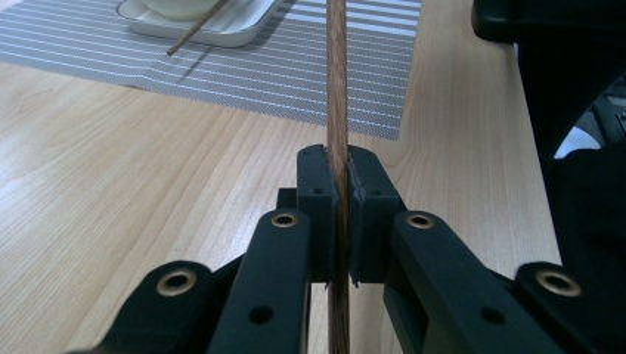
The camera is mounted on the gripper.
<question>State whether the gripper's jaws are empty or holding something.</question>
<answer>The jaws are closed around something, so they are not empty.</answer>
<question>Camera-to-white tray at (x=244, y=34) range in centimetres? Just the number.</question>
<answer>29.2</answer>
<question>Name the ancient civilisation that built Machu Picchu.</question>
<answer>The Inca civilisation built Machu Picchu.</answer>
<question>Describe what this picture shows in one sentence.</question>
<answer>A black gripper holds a thin brown wooden stick above a light wood-grain table, with a striped grey placemat and a white tray behind it.</answer>
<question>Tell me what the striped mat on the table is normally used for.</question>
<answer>It is normally used to protect a table under dishes and food.</answer>
